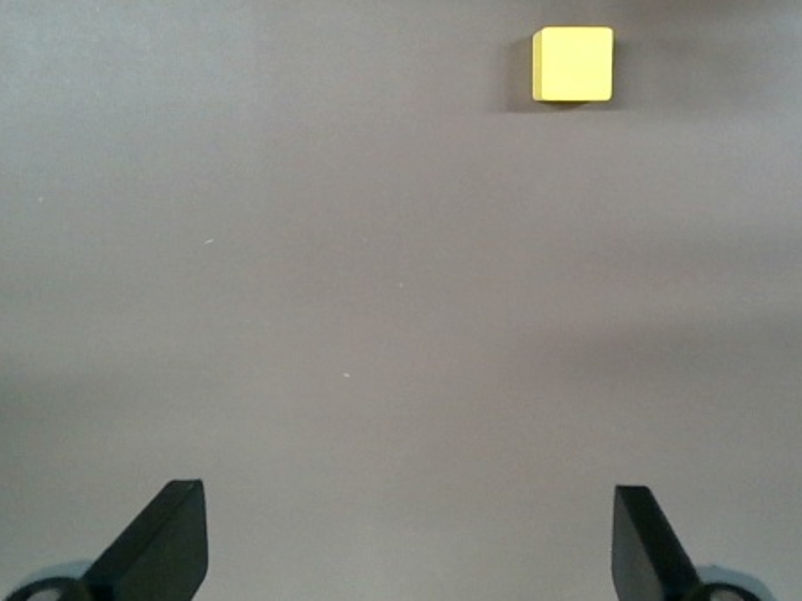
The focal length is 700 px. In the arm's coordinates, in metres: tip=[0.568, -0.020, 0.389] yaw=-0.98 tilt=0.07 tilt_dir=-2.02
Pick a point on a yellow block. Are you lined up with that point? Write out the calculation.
Yellow block: at (571, 54)
Going straight down, the gripper lands at: (427, 240)
Gap right in the picture: about 0.101 m
Gap up in the picture: about 0.137 m
Picture right, in the arm's axes = (cos(yaw), sin(yaw)) = (cos(-0.98), sin(-0.98)) = (0.557, -0.830)
Picture up, in the arm's axes = (-sin(yaw), cos(yaw)) = (0.830, 0.557)
Move = gap right * picture right + gap up * picture up = 0.101 * (0.557, -0.830) + 0.137 * (0.830, 0.557) = (0.170, -0.008) m
Target = tip + move = (0.568, -0.020) + (0.170, -0.008) = (0.738, -0.028) m
Distance to move = sqrt(0.170^2 + (-0.008)^2) = 0.170 m
Lined up (within 0.02 m)? 0.170 >= 0.02, so no
